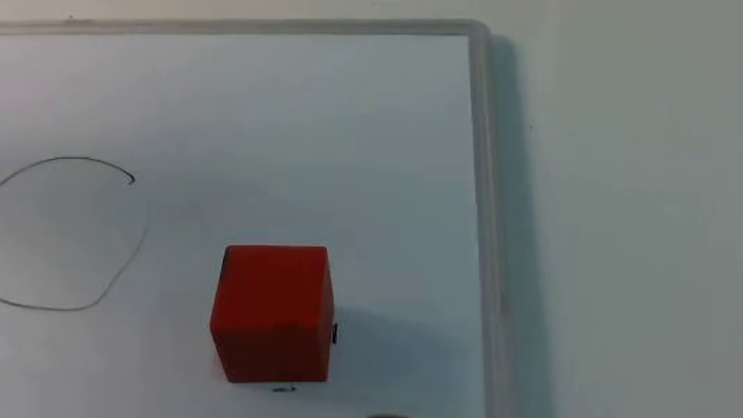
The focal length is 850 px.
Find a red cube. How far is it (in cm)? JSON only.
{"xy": [272, 312], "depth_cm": 39.0}
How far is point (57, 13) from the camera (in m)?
0.643
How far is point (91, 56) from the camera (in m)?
0.599
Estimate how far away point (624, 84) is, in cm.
58.9
